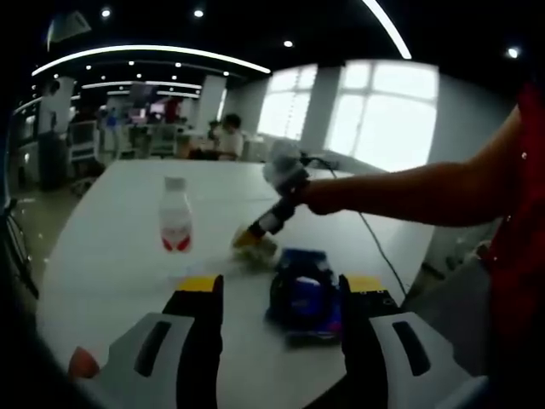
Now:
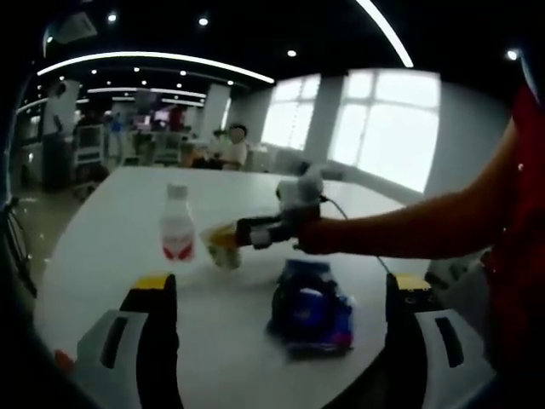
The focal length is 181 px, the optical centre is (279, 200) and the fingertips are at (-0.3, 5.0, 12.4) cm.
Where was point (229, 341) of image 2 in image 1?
[229, 330]
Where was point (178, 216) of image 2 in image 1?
[176, 207]
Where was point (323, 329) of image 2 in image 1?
[320, 318]
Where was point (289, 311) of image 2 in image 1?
[287, 300]
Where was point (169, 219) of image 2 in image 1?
[167, 211]
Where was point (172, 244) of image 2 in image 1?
[171, 236]
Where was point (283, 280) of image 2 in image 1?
[280, 269]
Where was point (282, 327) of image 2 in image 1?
[280, 316]
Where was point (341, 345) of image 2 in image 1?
[338, 333]
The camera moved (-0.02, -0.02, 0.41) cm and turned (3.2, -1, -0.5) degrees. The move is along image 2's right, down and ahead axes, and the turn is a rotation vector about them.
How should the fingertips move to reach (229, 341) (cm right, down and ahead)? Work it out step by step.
In image 1: (229, 330)
Lens distortion: too large to triangulate
Depth: about 18.4 cm
Right of the camera: about -6.9 cm
Down from the camera: about 19.2 cm
Offset = (right, down, depth) - fingertips = (-6.9, 19.2, 18.4) - (-0.3, 5.0, 12.4) = (-6.6, 14.2, 6.0) cm
If I closed now, would that point be between the fingertips? no
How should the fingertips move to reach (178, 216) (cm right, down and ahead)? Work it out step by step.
In image 1: (176, 207)
Lens distortion: too large to triangulate
Depth: about 21.9 cm
Right of the camera: about -13.8 cm
Down from the camera: about 2.2 cm
Offset = (right, down, depth) - fingertips = (-13.8, 2.2, 21.9) - (-0.3, 5.0, 12.4) = (-13.5, -2.8, 9.5) cm
If I closed now, would that point be between the fingertips? no
